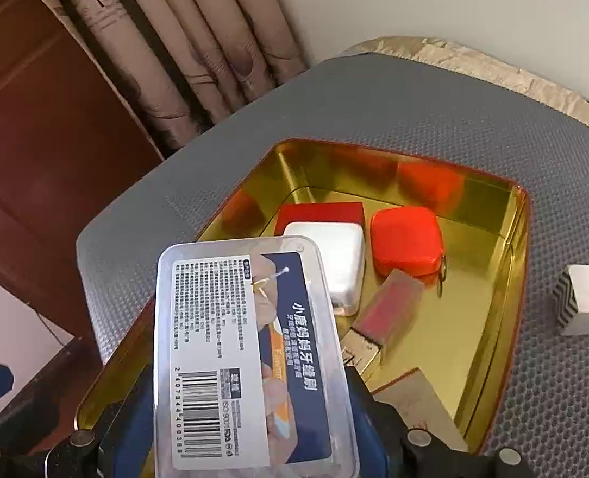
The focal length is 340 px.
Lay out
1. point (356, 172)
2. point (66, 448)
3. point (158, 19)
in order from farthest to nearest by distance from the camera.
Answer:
point (158, 19)
point (356, 172)
point (66, 448)

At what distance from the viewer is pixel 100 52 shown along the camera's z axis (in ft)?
1.708

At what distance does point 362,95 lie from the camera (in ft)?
1.176

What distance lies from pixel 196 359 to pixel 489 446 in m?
0.150

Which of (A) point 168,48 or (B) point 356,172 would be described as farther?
(A) point 168,48

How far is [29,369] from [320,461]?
1.266 metres

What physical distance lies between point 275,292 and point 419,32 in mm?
506

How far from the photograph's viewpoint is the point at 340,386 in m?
0.096

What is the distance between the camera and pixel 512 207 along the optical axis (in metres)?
0.184

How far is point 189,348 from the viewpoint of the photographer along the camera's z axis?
10.0 cm

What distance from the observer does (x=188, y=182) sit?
32.4 centimetres

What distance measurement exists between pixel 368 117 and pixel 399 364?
0.821 ft

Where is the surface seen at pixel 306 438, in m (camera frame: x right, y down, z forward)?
(0.005, 0.057, 0.085)

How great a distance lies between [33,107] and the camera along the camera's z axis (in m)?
0.507

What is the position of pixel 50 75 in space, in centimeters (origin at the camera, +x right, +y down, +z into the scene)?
(-47.6, -36.5, 49.4)

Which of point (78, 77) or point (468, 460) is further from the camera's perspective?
point (78, 77)

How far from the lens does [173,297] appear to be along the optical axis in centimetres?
11.2

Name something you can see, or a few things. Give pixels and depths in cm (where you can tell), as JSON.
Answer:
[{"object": "white box", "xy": [333, 265]}, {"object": "grey-matted bench", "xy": [577, 450]}, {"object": "pink insert", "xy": [390, 308], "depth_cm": 17.0}, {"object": "striped white block", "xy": [586, 306]}, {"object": "gold tin", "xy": [507, 265], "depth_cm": 18.4}, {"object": "red box", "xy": [322, 214], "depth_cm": 21.8}]
